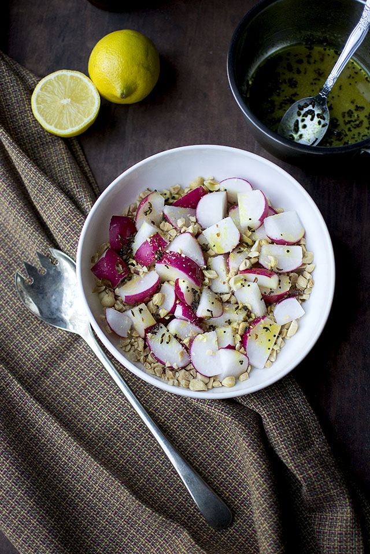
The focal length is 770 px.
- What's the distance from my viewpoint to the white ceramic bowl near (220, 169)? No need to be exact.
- I'd say 61 centimetres.
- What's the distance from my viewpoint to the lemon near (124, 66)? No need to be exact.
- I'd say 60 centimetres.
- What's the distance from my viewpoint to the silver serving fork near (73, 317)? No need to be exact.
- I'd say 60 centimetres.
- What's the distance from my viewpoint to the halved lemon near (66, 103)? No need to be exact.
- I'd say 62 centimetres.
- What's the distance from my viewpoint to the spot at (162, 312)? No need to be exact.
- I'd say 57 centimetres.
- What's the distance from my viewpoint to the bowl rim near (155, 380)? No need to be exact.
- I'd say 55 centimetres.
